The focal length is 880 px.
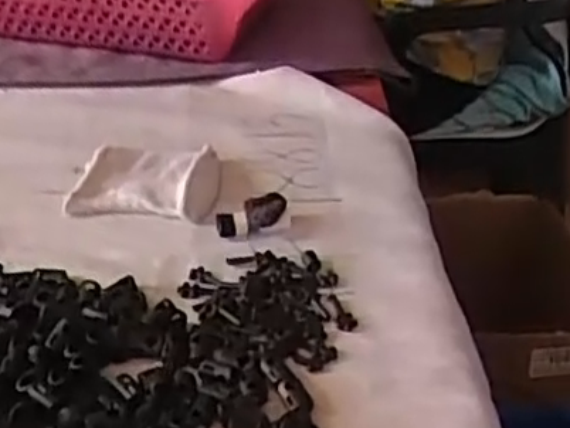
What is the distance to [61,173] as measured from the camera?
0.61 meters

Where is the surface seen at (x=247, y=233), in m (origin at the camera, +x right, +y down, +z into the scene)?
(-0.023, 0.012, 0.547)

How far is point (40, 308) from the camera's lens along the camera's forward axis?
481mm

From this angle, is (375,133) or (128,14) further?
(128,14)

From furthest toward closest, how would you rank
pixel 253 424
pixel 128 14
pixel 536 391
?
pixel 536 391, pixel 128 14, pixel 253 424

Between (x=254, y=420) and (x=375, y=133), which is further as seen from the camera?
(x=375, y=133)

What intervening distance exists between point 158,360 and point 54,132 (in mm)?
261

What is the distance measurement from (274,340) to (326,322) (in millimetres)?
34

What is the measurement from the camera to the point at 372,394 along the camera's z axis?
43.7 cm

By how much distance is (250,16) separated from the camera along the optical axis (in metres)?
0.65

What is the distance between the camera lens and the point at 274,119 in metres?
0.63

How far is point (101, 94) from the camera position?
0.68m

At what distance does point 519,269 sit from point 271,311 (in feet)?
1.48

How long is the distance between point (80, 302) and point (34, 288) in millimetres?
29

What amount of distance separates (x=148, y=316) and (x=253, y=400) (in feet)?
0.27

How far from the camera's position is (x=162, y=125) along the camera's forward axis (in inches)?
25.22

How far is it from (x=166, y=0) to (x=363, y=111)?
0.17 meters

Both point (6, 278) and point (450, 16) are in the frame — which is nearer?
point (6, 278)

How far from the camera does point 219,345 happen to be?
466mm

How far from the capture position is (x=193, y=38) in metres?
0.68

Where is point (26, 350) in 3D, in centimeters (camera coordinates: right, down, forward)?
(-13.3, 7.1, 45.5)

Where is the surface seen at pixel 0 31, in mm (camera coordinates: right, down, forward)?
(-241, -155, 759)

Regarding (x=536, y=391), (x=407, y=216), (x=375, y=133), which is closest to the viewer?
(x=407, y=216)
